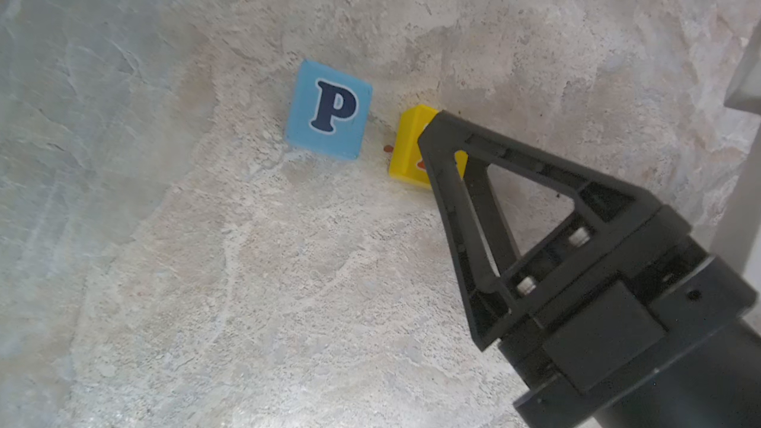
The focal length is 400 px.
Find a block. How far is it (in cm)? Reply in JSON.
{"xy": [332, 96], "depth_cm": 15.2}
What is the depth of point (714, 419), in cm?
10.8
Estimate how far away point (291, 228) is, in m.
0.170
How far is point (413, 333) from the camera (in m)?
0.197
